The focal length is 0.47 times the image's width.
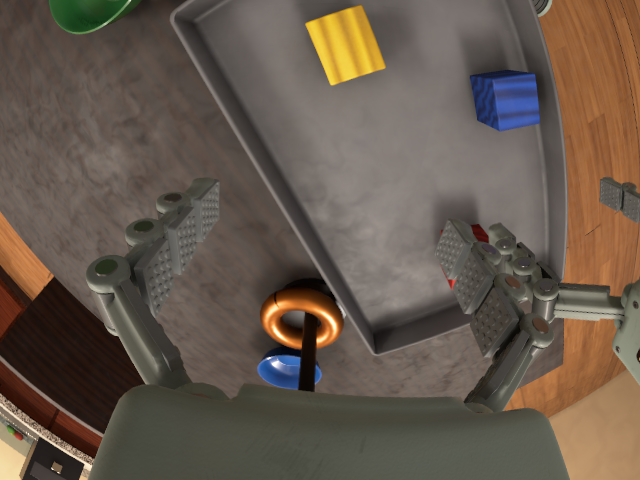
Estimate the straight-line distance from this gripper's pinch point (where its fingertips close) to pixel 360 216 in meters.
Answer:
0.206

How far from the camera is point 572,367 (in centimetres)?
196.7

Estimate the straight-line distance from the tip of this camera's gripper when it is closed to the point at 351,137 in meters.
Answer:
0.181

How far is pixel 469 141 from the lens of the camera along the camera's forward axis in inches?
11.61

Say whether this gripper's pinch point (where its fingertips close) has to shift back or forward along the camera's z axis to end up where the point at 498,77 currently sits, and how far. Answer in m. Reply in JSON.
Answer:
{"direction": "forward", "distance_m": 0.063}

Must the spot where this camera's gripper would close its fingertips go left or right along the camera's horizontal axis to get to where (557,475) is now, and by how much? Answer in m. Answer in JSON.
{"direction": "right", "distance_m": 0.035}

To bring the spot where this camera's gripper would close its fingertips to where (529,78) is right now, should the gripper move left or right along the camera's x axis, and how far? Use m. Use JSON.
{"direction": "right", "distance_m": 0.189}

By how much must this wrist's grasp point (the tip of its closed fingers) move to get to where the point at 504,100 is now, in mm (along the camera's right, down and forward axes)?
(163, -117, 72)

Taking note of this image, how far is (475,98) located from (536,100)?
0.067 metres

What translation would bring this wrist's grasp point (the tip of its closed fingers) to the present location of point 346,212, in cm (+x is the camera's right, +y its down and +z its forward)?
(2.4, -2.0, 19.9)

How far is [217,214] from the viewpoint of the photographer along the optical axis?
0.146m

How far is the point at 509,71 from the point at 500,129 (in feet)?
0.236

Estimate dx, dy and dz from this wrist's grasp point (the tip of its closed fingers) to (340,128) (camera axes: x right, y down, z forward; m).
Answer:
(0.014, -0.103, 0.147)

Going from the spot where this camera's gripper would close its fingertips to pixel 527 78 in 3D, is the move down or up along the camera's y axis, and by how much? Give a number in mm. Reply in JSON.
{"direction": "up", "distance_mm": 139}

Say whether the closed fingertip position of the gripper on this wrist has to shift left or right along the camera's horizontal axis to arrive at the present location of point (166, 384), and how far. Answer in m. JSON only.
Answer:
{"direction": "left", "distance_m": 0.042}

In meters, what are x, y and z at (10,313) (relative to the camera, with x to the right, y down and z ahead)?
(-2.451, 0.582, 1.428)

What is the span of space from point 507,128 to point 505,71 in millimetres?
69

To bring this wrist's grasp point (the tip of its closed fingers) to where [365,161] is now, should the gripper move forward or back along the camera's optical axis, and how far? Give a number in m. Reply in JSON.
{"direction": "forward", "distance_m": 0.165}

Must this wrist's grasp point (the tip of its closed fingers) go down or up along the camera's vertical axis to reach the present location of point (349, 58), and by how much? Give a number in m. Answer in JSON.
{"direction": "up", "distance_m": 0.138}

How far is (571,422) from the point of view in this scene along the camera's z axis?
2396mm
